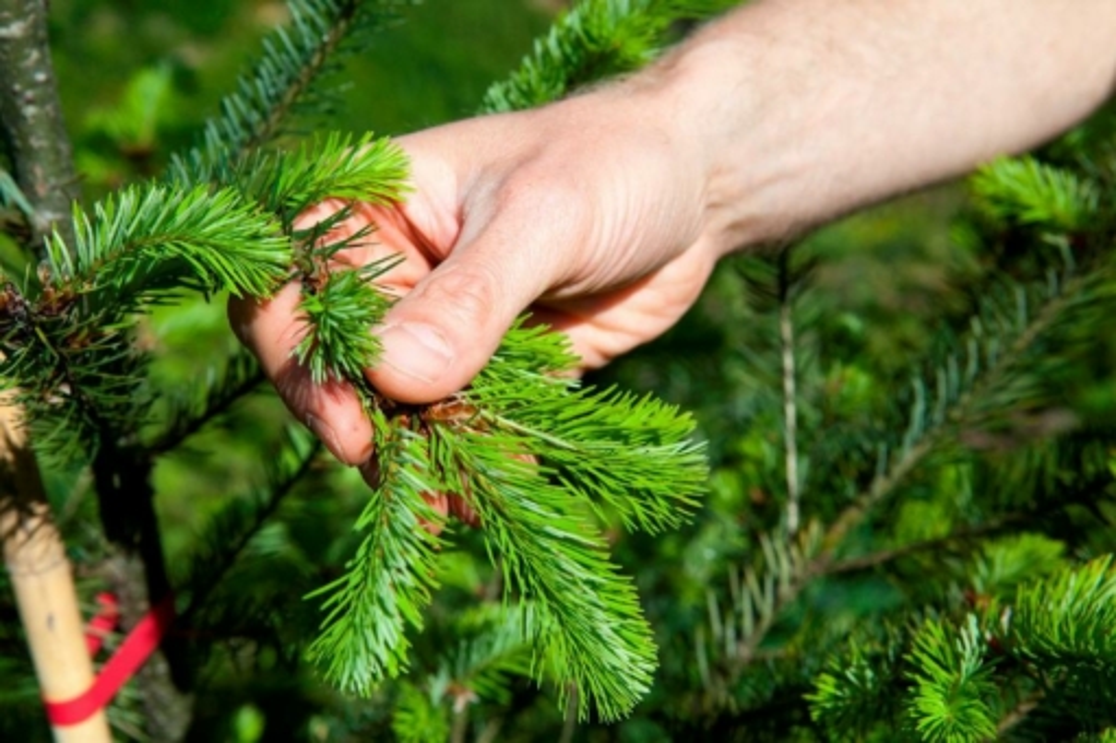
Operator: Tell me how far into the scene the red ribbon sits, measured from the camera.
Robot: 582 millimeters
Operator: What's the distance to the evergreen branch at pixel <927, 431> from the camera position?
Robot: 689 millimeters
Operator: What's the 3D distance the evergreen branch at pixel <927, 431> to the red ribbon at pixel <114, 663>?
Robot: 327 millimeters
